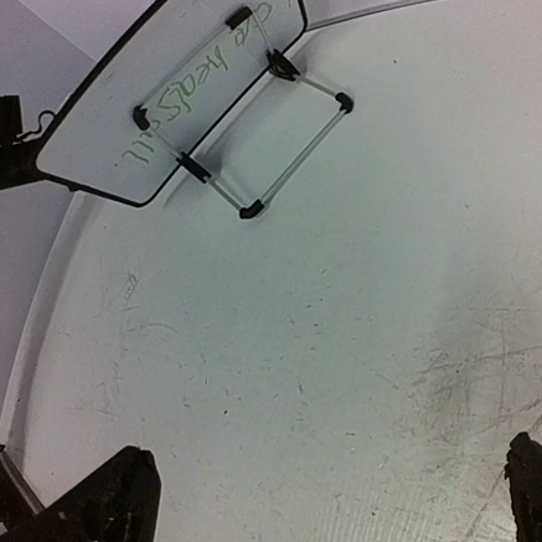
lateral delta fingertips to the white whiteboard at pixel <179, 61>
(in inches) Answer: For the white whiteboard at pixel <179, 61>: 5.4 in to the left.
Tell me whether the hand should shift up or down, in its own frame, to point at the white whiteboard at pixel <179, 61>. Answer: To aim directly at the white whiteboard at pixel <179, 61>, the end effector must shift, in its own frame, up.
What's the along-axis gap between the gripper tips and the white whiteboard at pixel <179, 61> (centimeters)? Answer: 32.6 cm or so.
